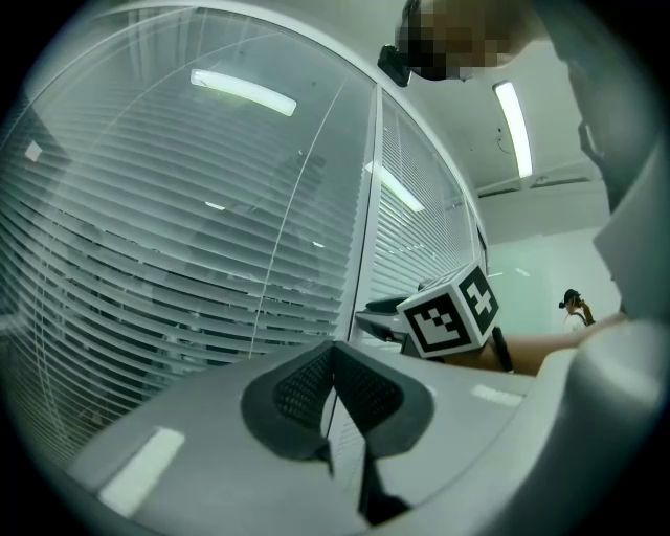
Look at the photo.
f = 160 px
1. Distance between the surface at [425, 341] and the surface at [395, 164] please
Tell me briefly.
roughly 0.562 meters
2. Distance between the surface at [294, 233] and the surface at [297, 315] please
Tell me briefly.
roughly 0.143 meters
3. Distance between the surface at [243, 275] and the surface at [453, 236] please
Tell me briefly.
roughly 0.909 meters
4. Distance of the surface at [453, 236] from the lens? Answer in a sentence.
I'd say 0.704 meters.
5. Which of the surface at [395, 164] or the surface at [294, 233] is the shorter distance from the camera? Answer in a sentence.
The surface at [294, 233] is closest.
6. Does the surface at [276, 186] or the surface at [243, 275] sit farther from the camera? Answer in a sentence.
The surface at [276, 186] is deeper.
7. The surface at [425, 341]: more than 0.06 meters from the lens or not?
Yes
